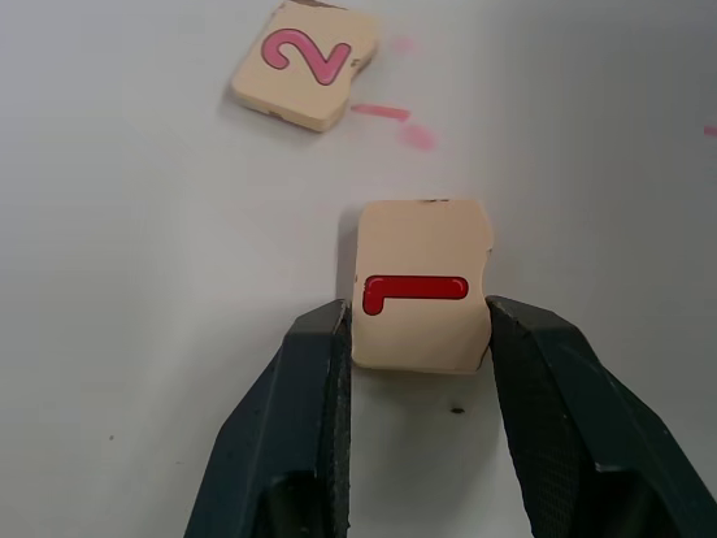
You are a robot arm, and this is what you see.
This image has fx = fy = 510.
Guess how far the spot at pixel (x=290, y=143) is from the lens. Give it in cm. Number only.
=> 12.0
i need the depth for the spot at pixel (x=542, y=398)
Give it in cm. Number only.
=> 7.1
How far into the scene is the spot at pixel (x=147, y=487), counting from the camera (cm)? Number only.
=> 9.3
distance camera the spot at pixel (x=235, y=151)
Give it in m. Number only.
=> 0.119
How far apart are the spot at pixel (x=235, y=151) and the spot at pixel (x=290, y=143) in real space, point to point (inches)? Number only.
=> 0.5
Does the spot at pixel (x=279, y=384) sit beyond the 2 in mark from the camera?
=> yes
